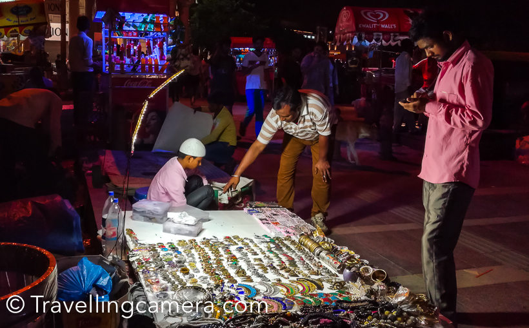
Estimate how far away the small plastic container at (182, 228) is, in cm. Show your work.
Endpoints: (162, 226), (201, 229)
True size ≈ 29.3 cm
Size in pixels = √((201 − 162)² + (229 − 226)²) = 39 px
Focal length ≈ 460 px
Depth = focal length × true size / size in pixels = 460 × 29.3 / 39 = 345.6 cm
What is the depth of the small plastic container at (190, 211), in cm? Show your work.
Endpoints: (169, 209), (209, 215)
True size ≈ 33.3 cm
Size in pixels = √((209 − 169)² + (215 − 209)²) = 40 px
Depth = focal length × true size / size in pixels = 460 × 33.3 / 40 = 382.9 cm
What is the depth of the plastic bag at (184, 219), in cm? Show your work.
Endpoints: (167, 215), (197, 219)
True size ≈ 23.0 cm
Size in pixels = √((197 − 167)² + (219 − 215)²) = 30 px
Depth = focal length × true size / size in pixels = 460 × 23.0 / 30 = 352.7 cm
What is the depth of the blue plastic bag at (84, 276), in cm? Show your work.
Endpoints: (57, 279), (111, 279)
True size ≈ 28.0 cm
Size in pixels = 111 − 57 = 54 px
Depth = focal length × true size / size in pixels = 460 × 28.0 / 54 = 238.5 cm
